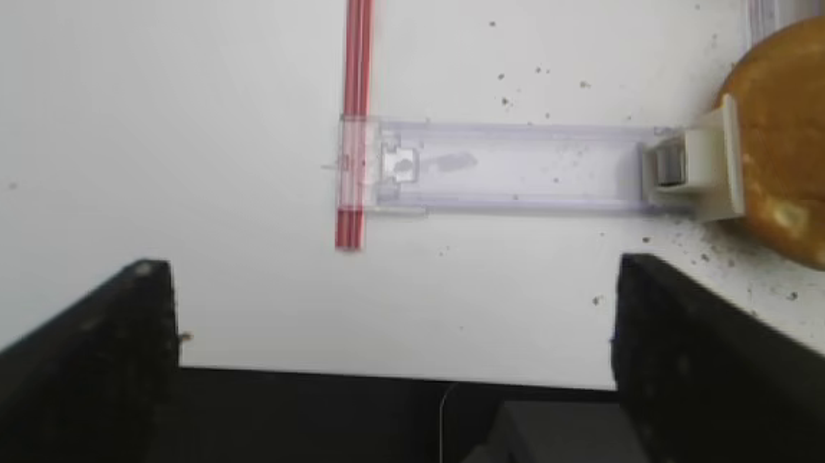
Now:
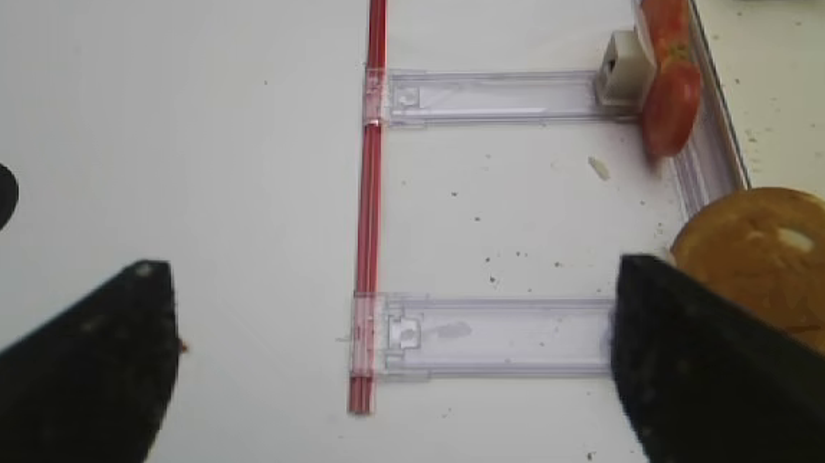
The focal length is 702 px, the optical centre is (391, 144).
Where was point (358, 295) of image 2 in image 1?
[346, 119]
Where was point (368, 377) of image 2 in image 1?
[358, 211]
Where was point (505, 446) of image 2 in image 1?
[505, 288]
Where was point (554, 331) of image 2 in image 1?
[571, 165]
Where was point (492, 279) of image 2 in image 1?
[504, 101]
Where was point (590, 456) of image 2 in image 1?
[596, 300]
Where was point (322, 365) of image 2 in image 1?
[306, 196]
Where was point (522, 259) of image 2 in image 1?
[542, 77]
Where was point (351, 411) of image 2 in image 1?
[339, 247]
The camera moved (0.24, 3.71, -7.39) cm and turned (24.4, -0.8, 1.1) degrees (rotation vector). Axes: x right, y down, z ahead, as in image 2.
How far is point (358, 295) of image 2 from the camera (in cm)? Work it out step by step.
Match in image 1: (346, 119)
Lens distortion: small
Without the rotation = (346, 119) rotated by (-24.4, 0.8, -1.1) degrees = (355, 434)
Shift in y = 434 - 295 = 139 px
Pixels from centre = 434 - 144 = 290 px
Depth = (focal length * move down - pixels from centre * move ahead) / shift = (702 * 3.71 - 290 * (-7.39)) / 139 = (2604.42 - (-2143.1)) / 139 = 4747.52 / 139 = 34.2 cm
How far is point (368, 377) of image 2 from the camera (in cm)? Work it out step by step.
Match in image 1: (358, 211)
Lens distortion: small
Without the rotation = (358, 211) rotated by (-24.4, 0.8, -1.1) degrees = (369, 547)
Shift in y = 547 - 377 = 170 px
Pixels from centre = 547 - 144 = 403 px
Depth = (focal length * move down - pixels from centre * move ahead) / shift = (702 * 3.71 - 403 * (-7.39)) / 170 = (2604.42 - (-2978.17)) / 170 = 5582.59 / 170 = 32.8 cm
